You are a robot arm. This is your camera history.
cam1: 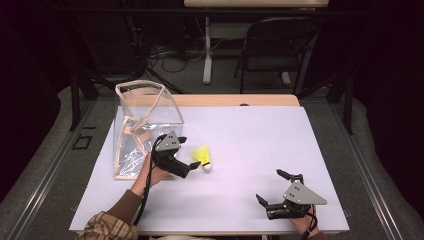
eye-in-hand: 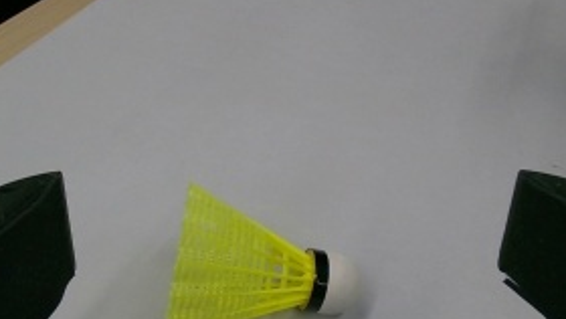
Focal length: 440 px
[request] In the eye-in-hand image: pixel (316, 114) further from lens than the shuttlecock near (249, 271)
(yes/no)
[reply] Yes
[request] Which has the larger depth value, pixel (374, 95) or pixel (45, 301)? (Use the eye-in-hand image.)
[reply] That's pixel (374, 95).
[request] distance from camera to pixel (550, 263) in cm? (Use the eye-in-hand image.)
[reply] About 8.1cm.
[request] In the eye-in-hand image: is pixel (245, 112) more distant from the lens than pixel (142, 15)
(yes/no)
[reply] No
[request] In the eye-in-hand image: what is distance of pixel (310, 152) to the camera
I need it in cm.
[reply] 26.1cm.
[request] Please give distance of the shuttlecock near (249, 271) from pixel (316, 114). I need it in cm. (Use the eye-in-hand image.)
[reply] 14.3cm or so.
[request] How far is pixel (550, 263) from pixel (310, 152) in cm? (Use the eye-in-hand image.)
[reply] Straight line: 18.5cm.
